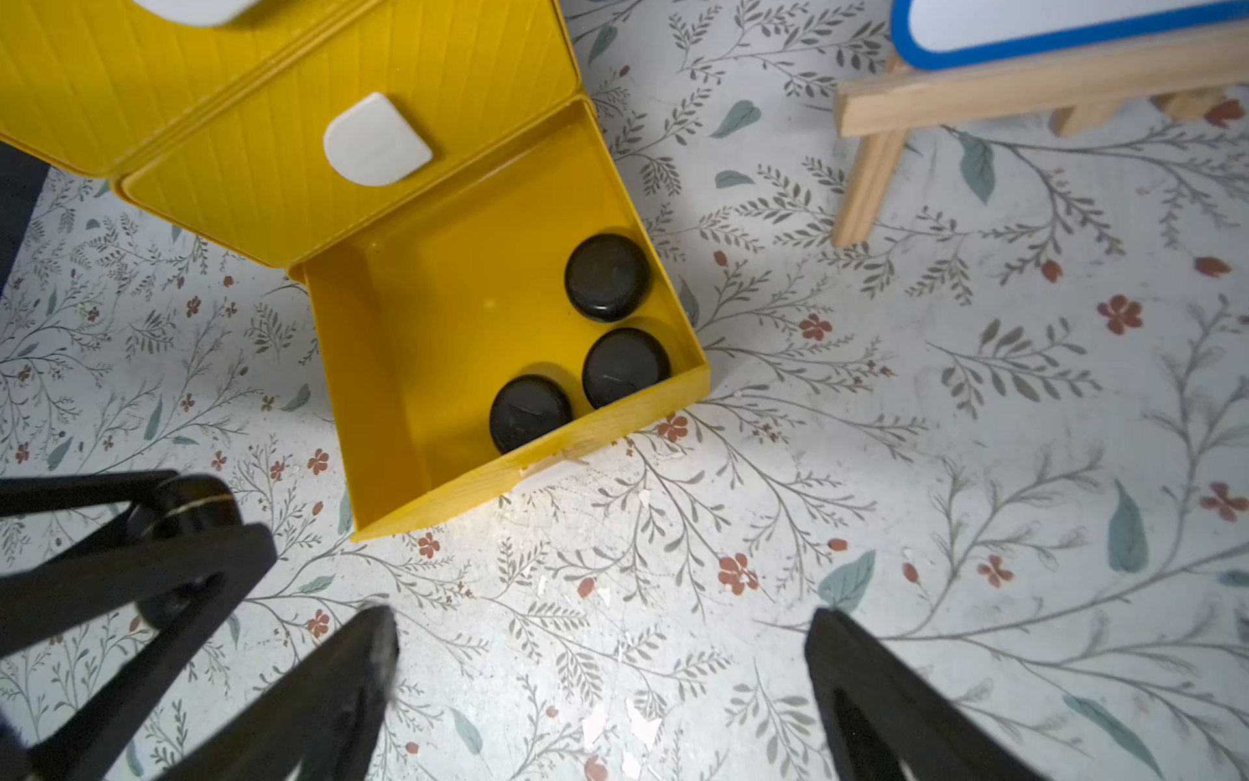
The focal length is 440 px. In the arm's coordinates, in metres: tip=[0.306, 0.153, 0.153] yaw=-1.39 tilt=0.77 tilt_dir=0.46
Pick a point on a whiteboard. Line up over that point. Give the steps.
Whiteboard: at (947, 34)
Spot straight below the gripper: (680, 561)
Error right in the picture ≈ 0.114 m
Error up in the picture ≈ 0.179 m
Picture right, in the arm's axes = (cos(yaw), sin(yaw)) = (cos(-1.39), sin(-1.39)) = (0.180, -0.984)
Picture up, in the arm's axes = (-sin(yaw), cos(yaw)) = (0.984, 0.180)
Move = error right * picture right + error up * picture up = 0.114 * (0.180, -0.984) + 0.179 * (0.984, 0.180) = (0.197, -0.080) m
New position = tip + move = (0.306, 0.153) + (0.197, -0.080) = (0.503, 0.073) m
Length of the move = sqrt(0.197^2 + (-0.080)^2) = 0.213 m
Lined up before the move (within 0.02 m)? 0.213 >= 0.02, so no
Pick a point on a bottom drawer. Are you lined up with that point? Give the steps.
Bottom drawer: at (444, 313)
Spot straight below the gripper: (680, 561)
Error right in the picture ≈ -0.151 m
Error up in the picture ≈ 0.145 m
Picture right, in the arm's axes = (cos(yaw), sin(yaw)) = (cos(-1.39), sin(-1.39)) = (0.180, -0.984)
Picture up, in the arm's axes = (-sin(yaw), cos(yaw)) = (0.984, 0.180)
Move = error right * picture right + error up * picture up = -0.151 * (0.180, -0.984) + 0.145 * (0.984, 0.180) = (0.116, 0.175) m
New position = tip + move = (0.306, 0.153) + (0.116, 0.175) = (0.422, 0.328) m
Length of the move = sqrt(0.116^2 + 0.175^2) = 0.210 m
Lined up (within 0.02 m)? 0.210 >= 0.02, so no
